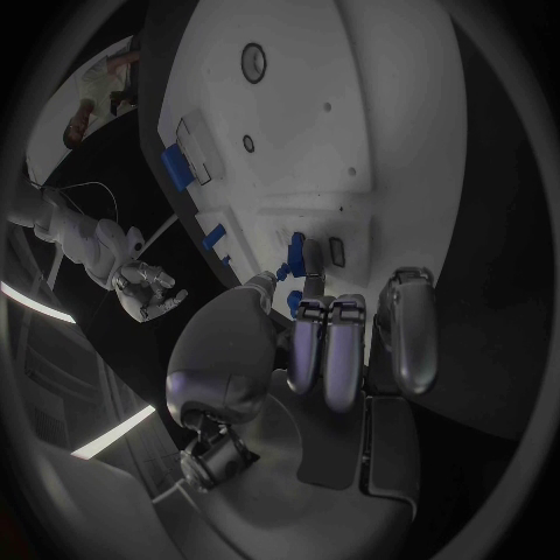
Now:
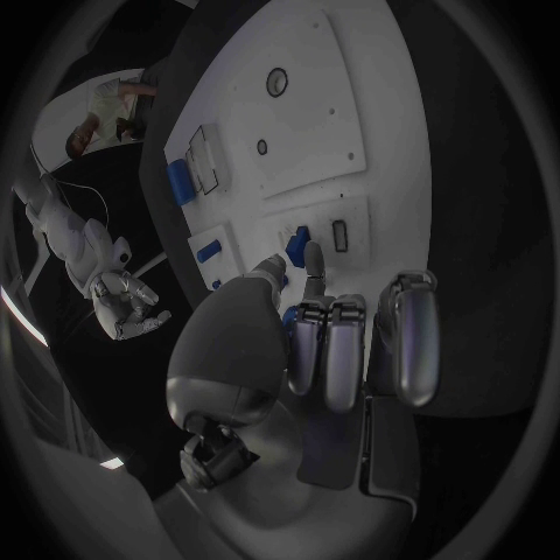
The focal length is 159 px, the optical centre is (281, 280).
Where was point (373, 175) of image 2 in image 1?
[381, 194]
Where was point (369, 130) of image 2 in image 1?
[381, 134]
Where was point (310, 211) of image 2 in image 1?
[306, 221]
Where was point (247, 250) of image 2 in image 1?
[250, 235]
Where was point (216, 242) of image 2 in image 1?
[220, 226]
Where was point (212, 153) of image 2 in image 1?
[200, 146]
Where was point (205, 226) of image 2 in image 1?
[209, 207]
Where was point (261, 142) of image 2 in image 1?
[247, 138]
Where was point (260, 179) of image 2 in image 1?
[252, 177]
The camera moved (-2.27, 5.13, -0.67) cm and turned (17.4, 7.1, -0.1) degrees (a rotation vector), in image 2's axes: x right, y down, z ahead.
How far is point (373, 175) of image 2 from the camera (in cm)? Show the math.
Same point in image 1: (381, 194)
Lens distortion: too large to triangulate
Estimated depth ≈ 10.2 cm
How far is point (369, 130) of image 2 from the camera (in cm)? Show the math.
Same point in image 1: (381, 134)
Lens distortion: too large to triangulate
Estimated depth ≈ 8.8 cm
